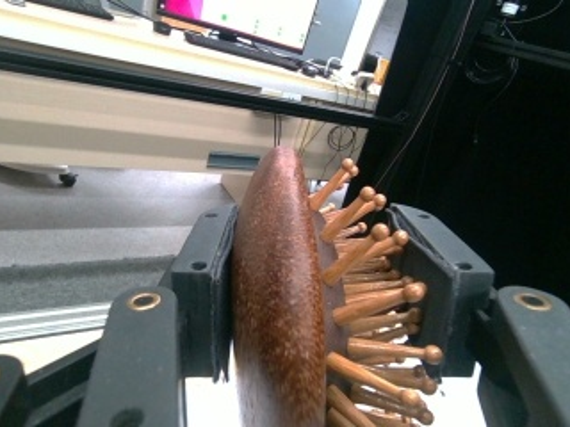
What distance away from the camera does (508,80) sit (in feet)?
4.080

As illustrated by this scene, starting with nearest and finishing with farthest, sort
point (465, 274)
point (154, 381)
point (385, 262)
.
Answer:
point (154, 381) < point (465, 274) < point (385, 262)

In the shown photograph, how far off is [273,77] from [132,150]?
53.5 cm

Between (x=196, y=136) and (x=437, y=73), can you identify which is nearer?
(x=437, y=73)

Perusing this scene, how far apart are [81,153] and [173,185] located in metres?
0.741

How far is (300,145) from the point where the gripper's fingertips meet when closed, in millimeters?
1470

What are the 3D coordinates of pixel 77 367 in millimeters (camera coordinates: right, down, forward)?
(-35, 26, 64)

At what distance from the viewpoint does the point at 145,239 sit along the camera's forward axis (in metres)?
1.502

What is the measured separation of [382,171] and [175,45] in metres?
0.801

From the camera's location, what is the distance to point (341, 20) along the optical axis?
4.042 m

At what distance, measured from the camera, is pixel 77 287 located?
1.191 metres

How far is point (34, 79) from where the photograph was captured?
40.39 inches

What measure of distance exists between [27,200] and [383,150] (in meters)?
1.377

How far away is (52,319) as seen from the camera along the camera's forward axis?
1.063 m

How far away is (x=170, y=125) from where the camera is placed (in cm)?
127.5

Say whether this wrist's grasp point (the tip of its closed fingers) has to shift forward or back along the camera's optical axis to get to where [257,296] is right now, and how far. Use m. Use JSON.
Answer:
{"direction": "back", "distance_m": 0.039}

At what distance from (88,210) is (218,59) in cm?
82.8

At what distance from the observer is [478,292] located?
0.077 metres

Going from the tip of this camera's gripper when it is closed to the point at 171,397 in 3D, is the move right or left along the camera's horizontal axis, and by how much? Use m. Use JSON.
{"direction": "left", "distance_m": 0.021}

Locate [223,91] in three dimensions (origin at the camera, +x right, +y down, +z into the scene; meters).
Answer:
(-0.152, -0.302, 0.950)

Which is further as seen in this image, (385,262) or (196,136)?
(196,136)

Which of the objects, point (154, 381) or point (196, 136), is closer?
point (154, 381)

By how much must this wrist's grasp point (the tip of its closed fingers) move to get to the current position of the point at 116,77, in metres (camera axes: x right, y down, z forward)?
(-0.369, -0.301, 0.705)

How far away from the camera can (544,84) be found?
115.6 centimetres

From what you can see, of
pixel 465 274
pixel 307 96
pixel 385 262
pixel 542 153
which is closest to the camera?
pixel 465 274

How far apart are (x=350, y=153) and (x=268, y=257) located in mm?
1662

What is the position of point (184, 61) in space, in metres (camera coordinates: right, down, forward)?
(-0.300, -0.454, 1.142)
